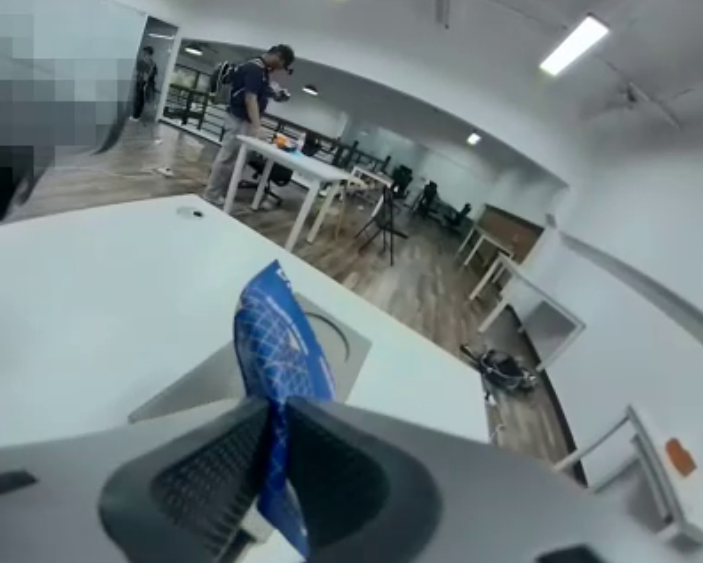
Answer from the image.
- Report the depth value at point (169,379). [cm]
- 22 centimeters.
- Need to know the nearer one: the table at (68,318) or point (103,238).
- The table at (68,318).
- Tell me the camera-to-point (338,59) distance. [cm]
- 354 centimeters.
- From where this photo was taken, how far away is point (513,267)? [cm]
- 291 centimeters.
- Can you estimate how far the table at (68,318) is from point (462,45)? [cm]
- 495 centimeters.
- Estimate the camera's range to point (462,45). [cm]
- 313 centimeters.
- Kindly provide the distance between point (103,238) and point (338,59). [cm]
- 474 centimeters.
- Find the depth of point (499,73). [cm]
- 319 centimeters.
